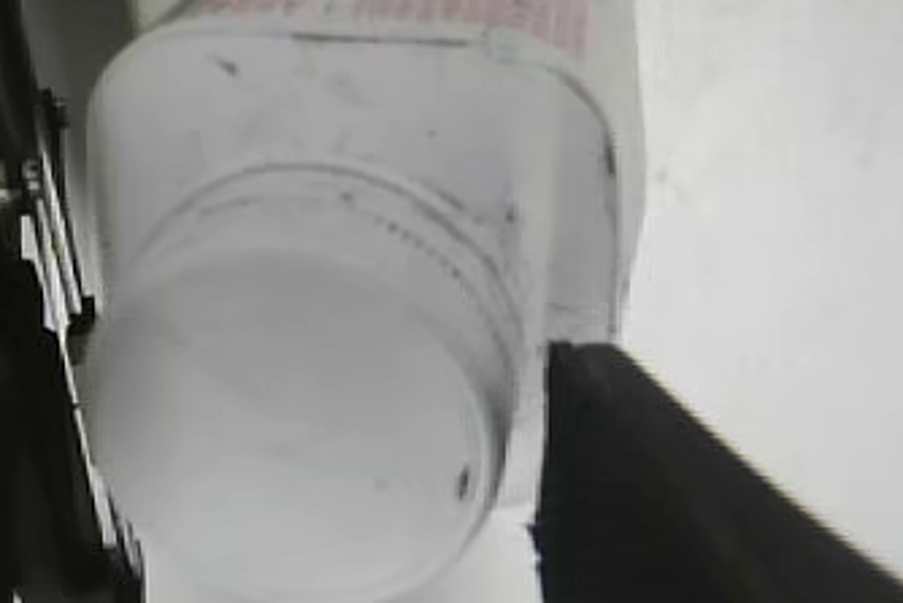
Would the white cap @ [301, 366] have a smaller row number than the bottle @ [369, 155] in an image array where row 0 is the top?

No

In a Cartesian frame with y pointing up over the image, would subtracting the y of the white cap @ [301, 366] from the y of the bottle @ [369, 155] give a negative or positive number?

Positive

